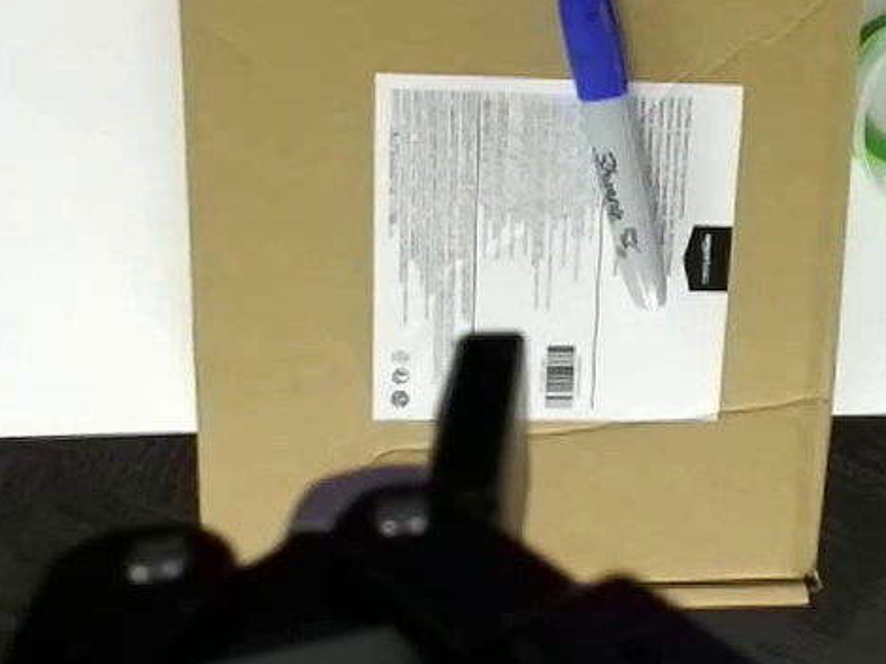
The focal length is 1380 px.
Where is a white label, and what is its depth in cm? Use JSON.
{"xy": [489, 195], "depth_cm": 52.8}
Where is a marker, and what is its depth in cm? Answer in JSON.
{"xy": [589, 21], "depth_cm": 49.7}
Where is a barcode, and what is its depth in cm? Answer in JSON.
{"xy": [564, 351], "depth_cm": 55.0}
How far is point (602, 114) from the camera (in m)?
0.510
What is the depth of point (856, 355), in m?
0.656
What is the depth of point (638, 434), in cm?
56.4
